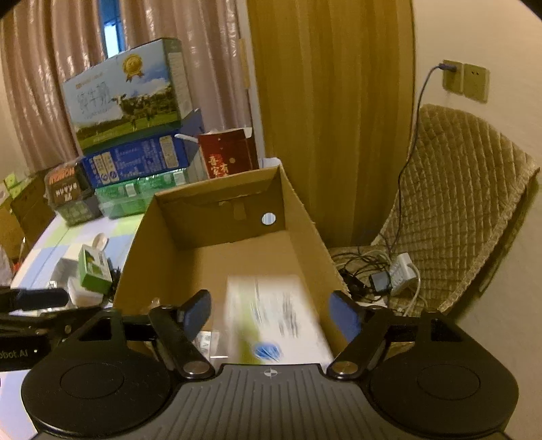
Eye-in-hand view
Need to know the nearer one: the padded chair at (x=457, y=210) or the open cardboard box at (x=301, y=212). the open cardboard box
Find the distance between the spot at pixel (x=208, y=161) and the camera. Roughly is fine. 50 centimeters
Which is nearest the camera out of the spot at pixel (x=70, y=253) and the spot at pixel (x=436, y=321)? the spot at pixel (x=436, y=321)
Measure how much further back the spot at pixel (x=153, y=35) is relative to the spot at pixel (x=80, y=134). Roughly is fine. 56 centimeters
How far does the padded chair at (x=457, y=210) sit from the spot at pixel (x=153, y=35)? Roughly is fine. 163 centimeters
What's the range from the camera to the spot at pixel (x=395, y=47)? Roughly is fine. 54 centimeters
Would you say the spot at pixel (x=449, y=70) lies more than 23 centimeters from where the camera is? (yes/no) yes
